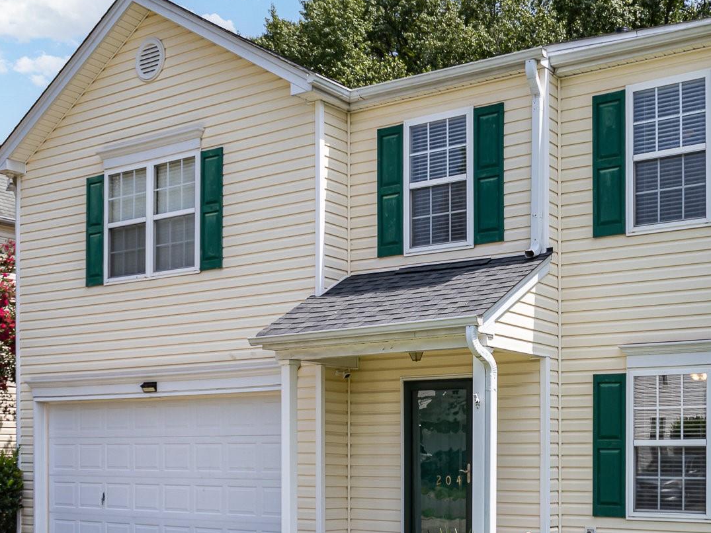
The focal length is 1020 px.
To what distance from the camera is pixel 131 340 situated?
14646 millimetres

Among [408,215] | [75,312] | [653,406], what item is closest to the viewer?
[653,406]

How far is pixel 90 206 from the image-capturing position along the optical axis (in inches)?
605

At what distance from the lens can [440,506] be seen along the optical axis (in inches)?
460

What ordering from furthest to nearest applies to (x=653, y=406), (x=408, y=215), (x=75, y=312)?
(x=75, y=312) > (x=408, y=215) > (x=653, y=406)

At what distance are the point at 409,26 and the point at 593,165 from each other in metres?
22.6

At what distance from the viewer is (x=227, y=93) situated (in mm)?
13872

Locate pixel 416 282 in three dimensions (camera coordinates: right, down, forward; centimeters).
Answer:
(70, 18, 1174)

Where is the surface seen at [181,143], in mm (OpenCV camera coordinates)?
(-2342, -1668, 14333)

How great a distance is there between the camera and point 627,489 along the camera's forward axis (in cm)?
1042

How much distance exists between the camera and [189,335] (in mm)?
13940

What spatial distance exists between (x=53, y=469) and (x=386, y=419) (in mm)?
5984

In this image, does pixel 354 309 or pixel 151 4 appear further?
pixel 151 4

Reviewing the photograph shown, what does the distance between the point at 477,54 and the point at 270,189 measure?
16754mm

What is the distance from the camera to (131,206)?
14.9 metres

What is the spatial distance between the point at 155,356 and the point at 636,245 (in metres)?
6.87

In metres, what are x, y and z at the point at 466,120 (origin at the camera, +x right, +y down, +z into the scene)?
(1.33, -1.75, 12.16)

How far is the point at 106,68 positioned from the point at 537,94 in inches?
277

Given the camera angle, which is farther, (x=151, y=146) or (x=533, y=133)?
(x=151, y=146)

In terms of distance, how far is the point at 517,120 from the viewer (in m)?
11.7

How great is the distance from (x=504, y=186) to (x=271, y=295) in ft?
11.0

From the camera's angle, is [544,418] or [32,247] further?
[32,247]

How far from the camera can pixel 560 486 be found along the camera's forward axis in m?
10.9
